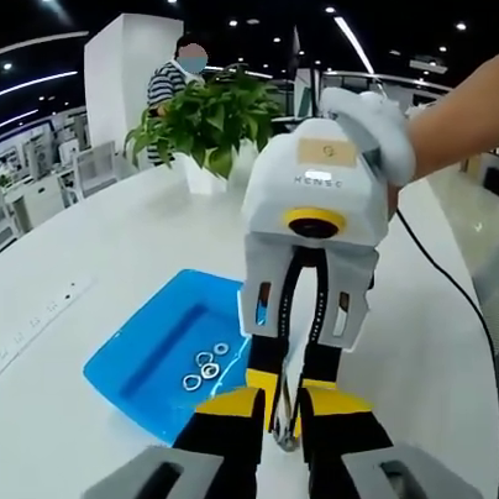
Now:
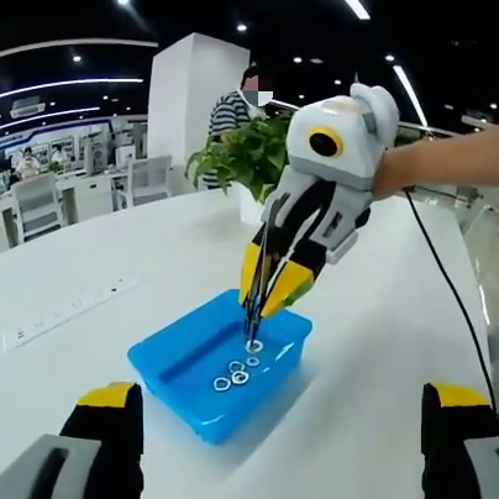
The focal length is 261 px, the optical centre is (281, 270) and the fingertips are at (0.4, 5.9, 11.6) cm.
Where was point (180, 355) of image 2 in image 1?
[142, 357]
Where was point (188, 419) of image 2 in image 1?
[159, 433]
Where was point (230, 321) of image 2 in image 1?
[190, 305]
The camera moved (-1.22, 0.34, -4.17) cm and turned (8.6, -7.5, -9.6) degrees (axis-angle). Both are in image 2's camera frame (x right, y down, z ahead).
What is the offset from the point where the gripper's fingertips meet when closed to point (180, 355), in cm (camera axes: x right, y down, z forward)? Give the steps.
Match in image 1: (142, 357)
Lens distortion: large, but it has little effect on this depth
Without the rotation = (142, 357) rotated by (-8.6, 7.5, 9.6) degrees = (162, 374)
Parallax in y = 374 − 355 = 19 px
Pixels from centre = 374 − 270 = 104 px
Depth = (focal length × move down − pixels from centre × move ahead) ÷ parallax = (261 × 0.34 − 104 × (-4.17)) ÷ 19 = (88.74 − (-433.68)) ÷ 19 = 522.42 ÷ 19 = 27.5 cm
Right of the camera ≈ -11.6 cm
Down from the camera ≈ 9.8 cm
From the fingertips = (right, down, depth) − fingertips = (-11.6, 9.8, 27.5) − (0.4, 5.9, 11.6) = (-12.0, 3.9, 15.9) cm
Between the fingers? no
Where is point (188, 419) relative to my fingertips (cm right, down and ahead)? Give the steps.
Match in image 1: (159, 433)
Lens distortion: too large to triangulate
Estimated depth ≈ 17.1 cm
Right of the camera ≈ -7.2 cm
Down from the camera ≈ 11.7 cm
From the fingertips = (right, down, depth) − fingertips = (-7.2, 11.7, 17.1) − (0.4, 5.9, 11.6) = (-7.6, 5.8, 5.5) cm
Between the fingers? no
